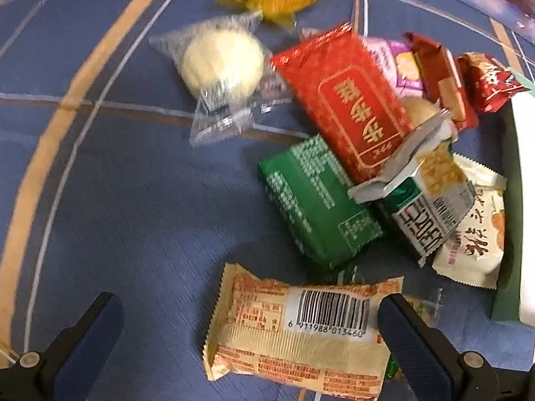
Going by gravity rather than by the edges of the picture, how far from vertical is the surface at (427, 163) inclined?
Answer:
56 deg
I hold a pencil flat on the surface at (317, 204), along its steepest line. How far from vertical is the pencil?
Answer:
88 deg
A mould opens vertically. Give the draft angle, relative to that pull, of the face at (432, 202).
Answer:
37 deg
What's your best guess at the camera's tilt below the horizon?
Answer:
72 deg
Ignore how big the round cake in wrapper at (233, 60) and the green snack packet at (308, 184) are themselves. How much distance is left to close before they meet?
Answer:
44 mm
